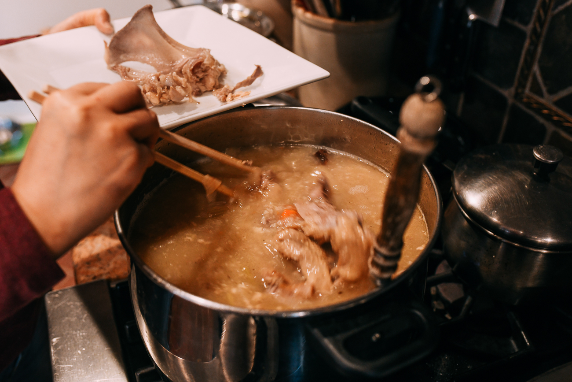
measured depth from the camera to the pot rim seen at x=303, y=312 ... 397 mm.
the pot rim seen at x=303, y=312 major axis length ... 246 mm.
